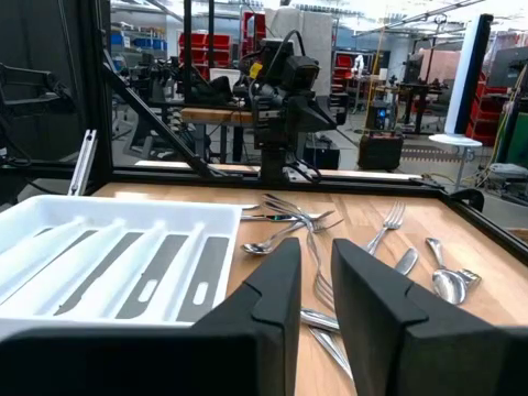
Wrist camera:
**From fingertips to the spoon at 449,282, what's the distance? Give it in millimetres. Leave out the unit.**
393

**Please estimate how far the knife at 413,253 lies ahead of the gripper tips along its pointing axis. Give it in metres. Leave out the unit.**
0.355

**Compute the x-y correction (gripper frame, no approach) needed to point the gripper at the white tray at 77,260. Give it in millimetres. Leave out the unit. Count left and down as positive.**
(+237, +152)

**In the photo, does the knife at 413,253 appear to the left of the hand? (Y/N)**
N.

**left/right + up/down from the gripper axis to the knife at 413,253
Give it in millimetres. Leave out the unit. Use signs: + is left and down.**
(-182, +196)

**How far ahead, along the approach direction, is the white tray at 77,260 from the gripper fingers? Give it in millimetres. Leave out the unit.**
260

